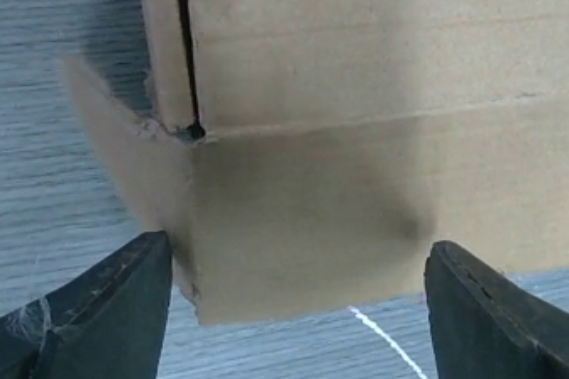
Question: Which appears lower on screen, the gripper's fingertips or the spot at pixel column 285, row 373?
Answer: The spot at pixel column 285, row 373.

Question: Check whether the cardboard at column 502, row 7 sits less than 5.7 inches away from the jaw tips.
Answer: Yep.

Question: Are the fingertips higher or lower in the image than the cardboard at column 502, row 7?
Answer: Lower.

